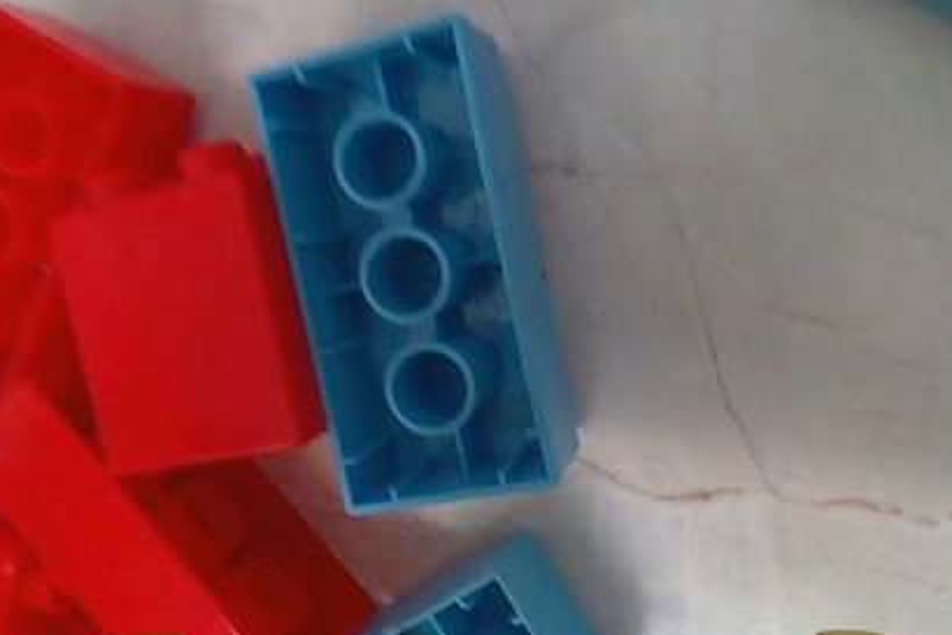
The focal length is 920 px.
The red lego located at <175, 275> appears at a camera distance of 5 in.
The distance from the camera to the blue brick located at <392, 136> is 5 in.
